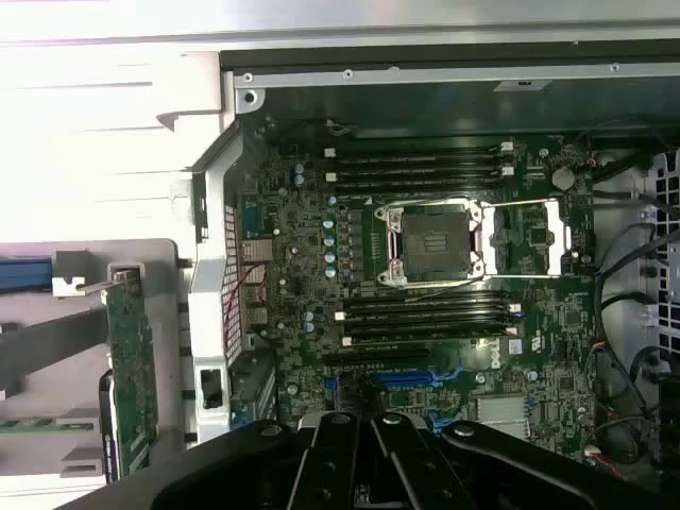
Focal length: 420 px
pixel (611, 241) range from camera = 37.0 centimetres
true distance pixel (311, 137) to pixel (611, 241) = 28.0 centimetres
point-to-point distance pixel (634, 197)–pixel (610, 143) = 5.4 centimetres
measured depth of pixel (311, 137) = 34.1 centimetres
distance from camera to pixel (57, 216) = 37.1 centimetres
